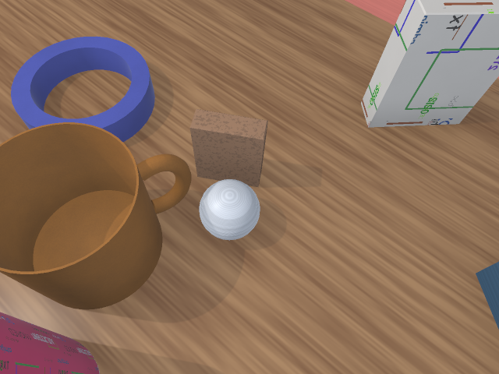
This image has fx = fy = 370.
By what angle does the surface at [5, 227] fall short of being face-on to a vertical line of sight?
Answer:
~90 deg
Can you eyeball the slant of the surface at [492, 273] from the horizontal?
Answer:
~90 deg
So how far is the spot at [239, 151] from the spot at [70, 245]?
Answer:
~12.8 centimeters
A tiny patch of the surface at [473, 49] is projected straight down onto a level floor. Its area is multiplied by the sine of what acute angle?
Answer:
~0 deg
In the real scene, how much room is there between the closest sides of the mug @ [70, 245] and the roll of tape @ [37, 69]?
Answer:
~3.6 centimeters
